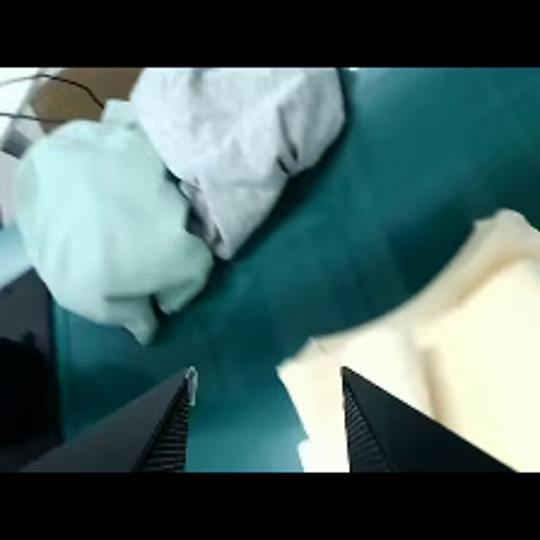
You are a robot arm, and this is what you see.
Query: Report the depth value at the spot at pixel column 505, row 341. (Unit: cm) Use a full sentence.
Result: The z-distance from the camera to the spot at pixel column 505, row 341 is 30.5cm.
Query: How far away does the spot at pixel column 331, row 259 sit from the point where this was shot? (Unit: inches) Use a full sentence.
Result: The depth of the spot at pixel column 331, row 259 is 16.3in.
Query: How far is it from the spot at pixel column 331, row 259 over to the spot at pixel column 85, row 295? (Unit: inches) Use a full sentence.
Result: The spot at pixel column 331, row 259 and the spot at pixel column 85, row 295 sit about 7.8in from each other.
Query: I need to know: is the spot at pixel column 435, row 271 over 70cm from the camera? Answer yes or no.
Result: No
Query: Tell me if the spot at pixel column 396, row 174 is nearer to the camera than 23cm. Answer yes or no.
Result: No
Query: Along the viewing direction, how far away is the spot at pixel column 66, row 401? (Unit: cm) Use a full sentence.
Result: Along the camera's viewing axis, the spot at pixel column 66, row 401 is 53.0cm out.
